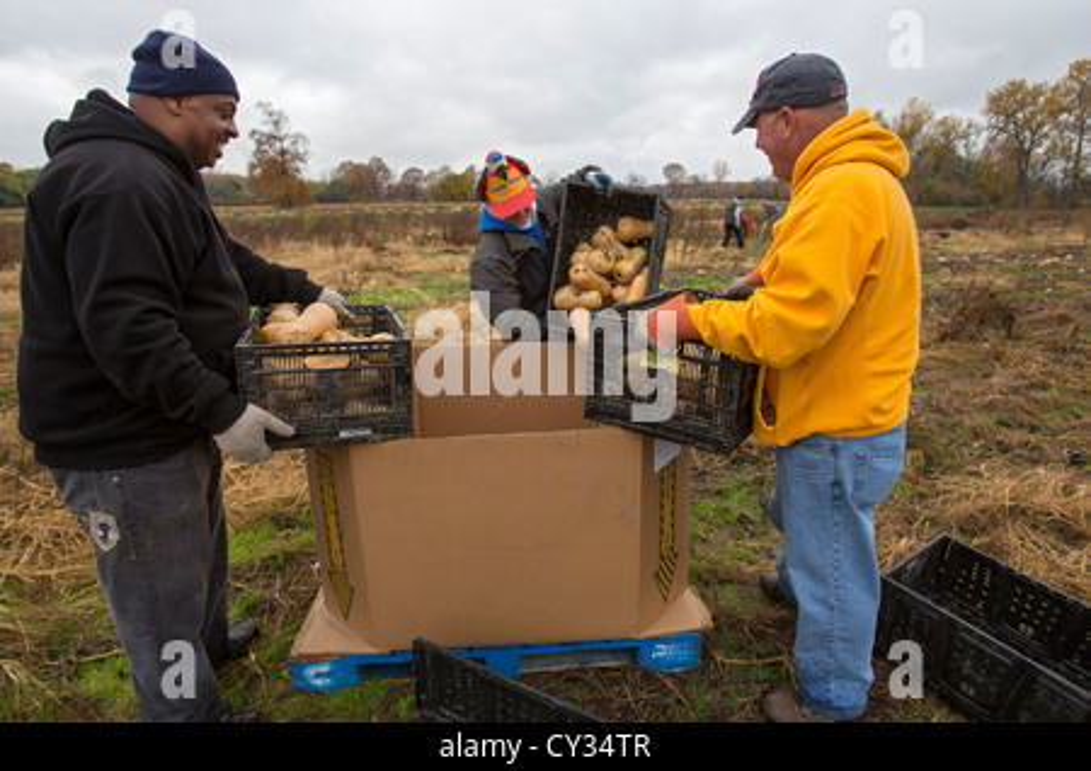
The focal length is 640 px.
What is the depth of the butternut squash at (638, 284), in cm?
334.8
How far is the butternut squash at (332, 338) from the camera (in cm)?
207.6
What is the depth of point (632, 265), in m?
3.40
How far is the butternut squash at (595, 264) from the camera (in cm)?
342.4
